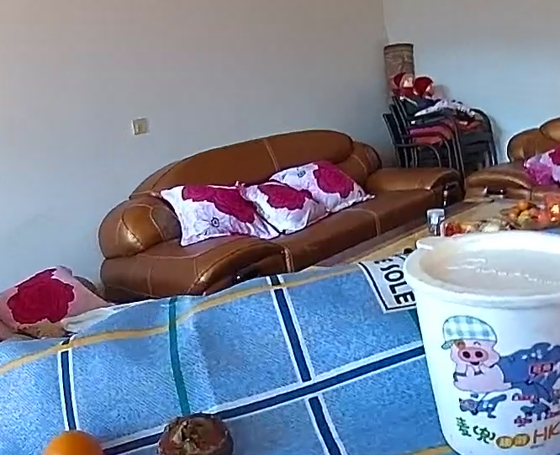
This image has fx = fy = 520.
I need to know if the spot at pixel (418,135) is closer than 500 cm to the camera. Yes
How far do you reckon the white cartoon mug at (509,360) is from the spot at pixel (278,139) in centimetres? Around 316 cm
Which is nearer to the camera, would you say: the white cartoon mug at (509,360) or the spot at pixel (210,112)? The white cartoon mug at (509,360)
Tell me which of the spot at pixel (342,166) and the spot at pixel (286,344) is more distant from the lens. The spot at pixel (342,166)
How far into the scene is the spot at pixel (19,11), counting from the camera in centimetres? Around 233 cm
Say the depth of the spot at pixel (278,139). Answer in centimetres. Around 328 cm
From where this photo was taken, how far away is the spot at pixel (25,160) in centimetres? Around 240 cm
